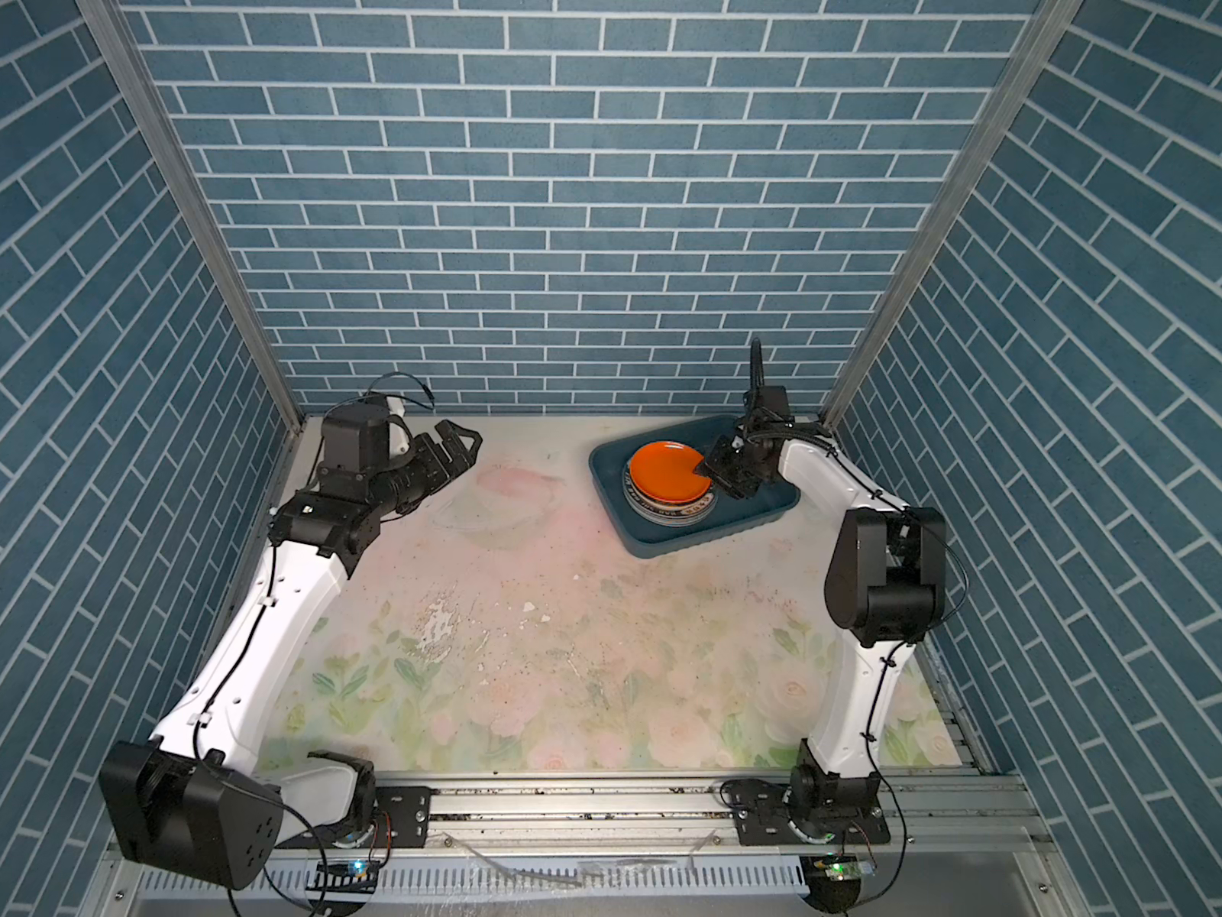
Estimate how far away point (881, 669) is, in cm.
58.9
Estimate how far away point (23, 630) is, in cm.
61.5
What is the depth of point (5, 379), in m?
0.594
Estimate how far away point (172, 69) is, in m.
0.781
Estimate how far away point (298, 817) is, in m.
0.547
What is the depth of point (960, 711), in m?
0.890
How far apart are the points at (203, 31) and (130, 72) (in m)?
0.114
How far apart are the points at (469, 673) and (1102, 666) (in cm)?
81.5
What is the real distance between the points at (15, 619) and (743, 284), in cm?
114.6
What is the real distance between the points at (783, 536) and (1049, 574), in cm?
38.1
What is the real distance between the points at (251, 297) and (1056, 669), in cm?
138.5
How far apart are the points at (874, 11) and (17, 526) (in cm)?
120.6
